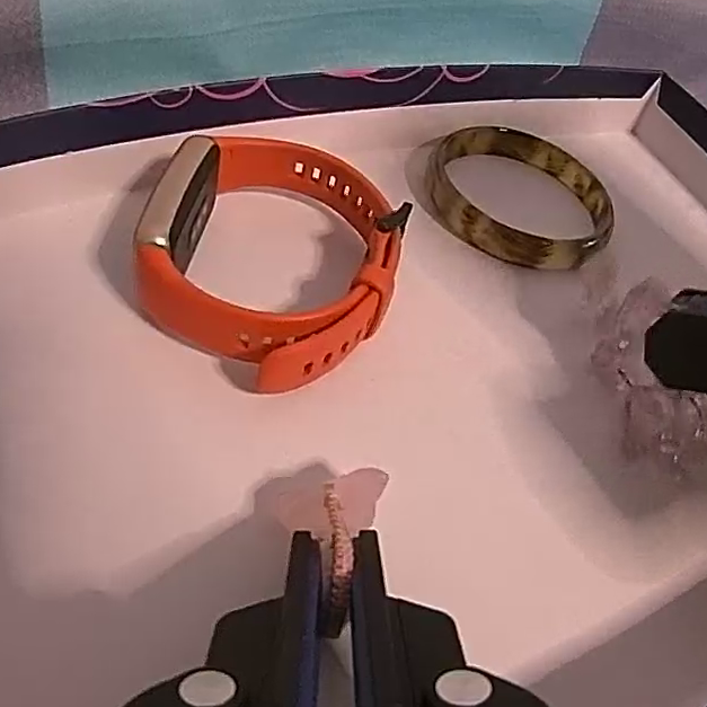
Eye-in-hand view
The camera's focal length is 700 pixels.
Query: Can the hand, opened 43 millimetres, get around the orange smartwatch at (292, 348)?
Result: Nope
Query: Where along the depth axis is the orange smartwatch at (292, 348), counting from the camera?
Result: Approx. 142 millimetres
